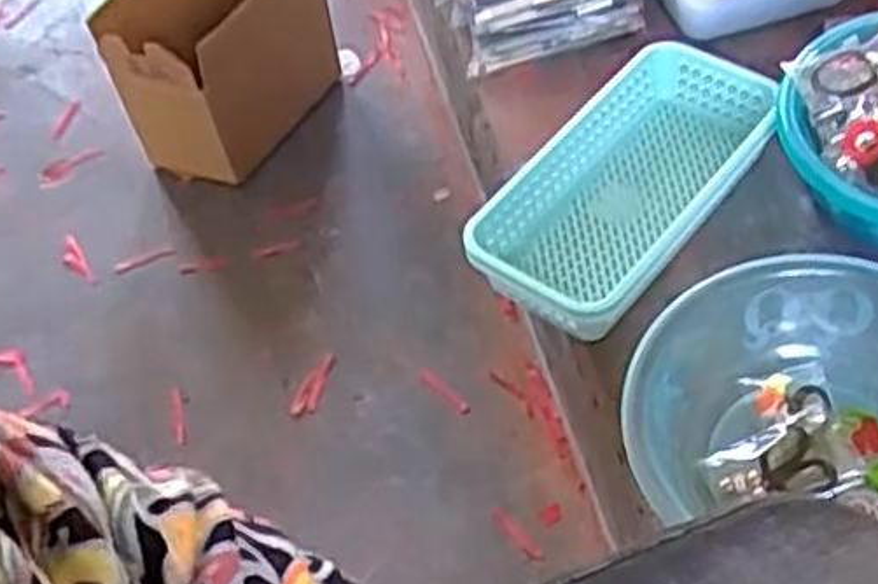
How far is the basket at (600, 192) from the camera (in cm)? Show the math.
Edge pixels: (729, 61), (516, 306)
Real size ≈ 24.8 cm
Size in pixels = √((729 - 516)² + (306 - 61)²) = 325 px
Focal length ≈ 1090 px
Depth = focal length · real size / size in pixels = 1090 · 24.8 / 325 = 83.2 cm
